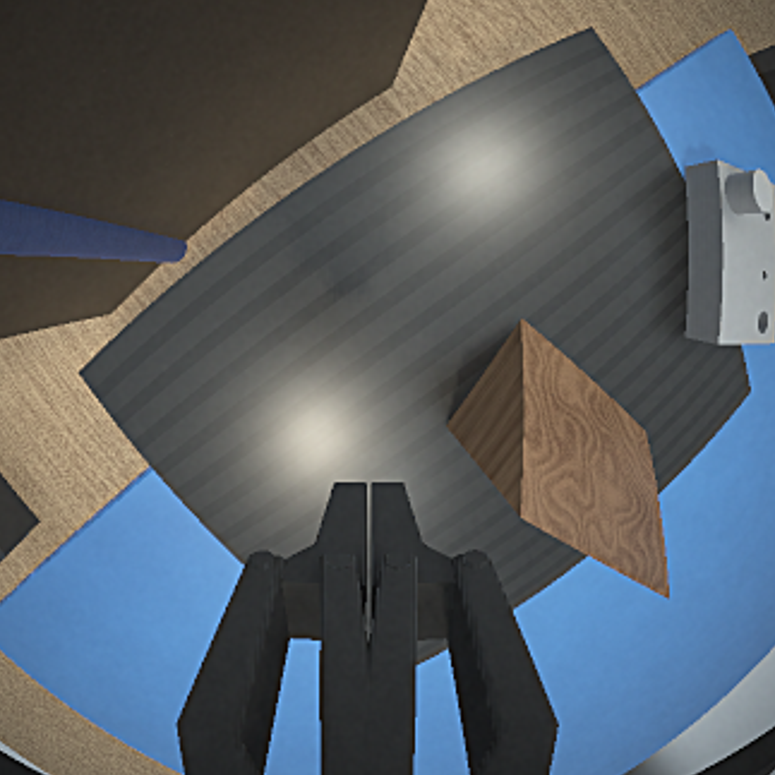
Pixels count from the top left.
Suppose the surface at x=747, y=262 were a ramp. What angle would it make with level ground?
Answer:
0°
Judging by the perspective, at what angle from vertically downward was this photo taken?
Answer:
17°
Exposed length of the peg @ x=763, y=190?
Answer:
2.8 centimeters
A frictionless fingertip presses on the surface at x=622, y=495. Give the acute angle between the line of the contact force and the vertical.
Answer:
53°
